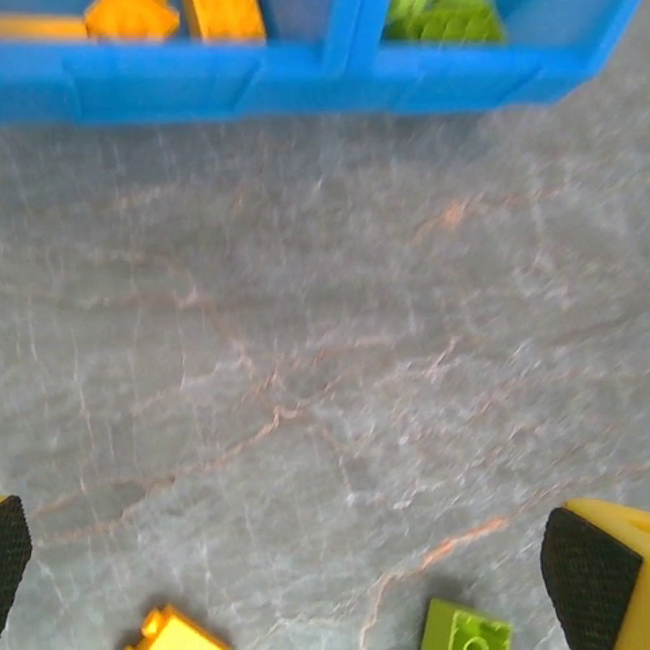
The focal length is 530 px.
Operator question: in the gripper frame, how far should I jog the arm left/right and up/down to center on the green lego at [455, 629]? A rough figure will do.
8 centimeters to the right / 16 centimeters down
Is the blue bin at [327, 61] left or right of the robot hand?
Right
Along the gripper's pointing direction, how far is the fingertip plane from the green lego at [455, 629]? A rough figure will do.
9 centimeters
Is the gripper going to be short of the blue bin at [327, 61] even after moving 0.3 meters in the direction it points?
No
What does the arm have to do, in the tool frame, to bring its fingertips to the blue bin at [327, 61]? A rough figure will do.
2 centimeters to the right / 8 centimeters up / 18 centimeters forward
